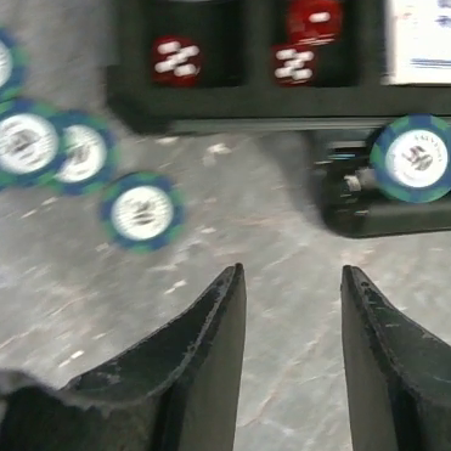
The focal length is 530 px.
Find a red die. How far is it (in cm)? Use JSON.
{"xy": [293, 57], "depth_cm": 23.0}
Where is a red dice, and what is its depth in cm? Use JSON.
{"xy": [175, 51], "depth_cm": 21.7}
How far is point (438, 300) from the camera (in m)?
0.321
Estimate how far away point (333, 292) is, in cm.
30.0
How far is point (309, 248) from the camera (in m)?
0.292
